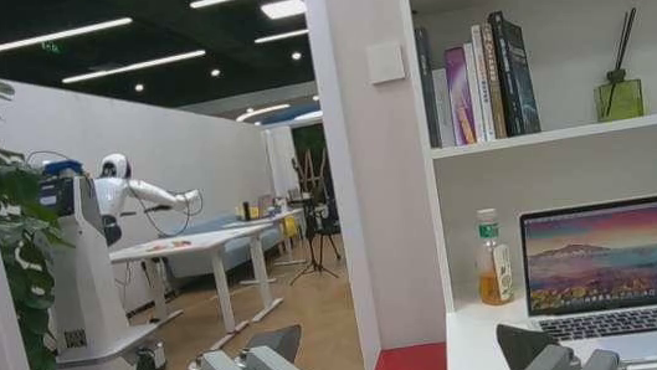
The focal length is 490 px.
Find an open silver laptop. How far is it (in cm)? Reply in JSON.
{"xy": [616, 262], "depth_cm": 85.0}
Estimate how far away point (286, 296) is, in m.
4.676
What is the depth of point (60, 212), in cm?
267.3
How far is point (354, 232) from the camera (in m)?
1.291
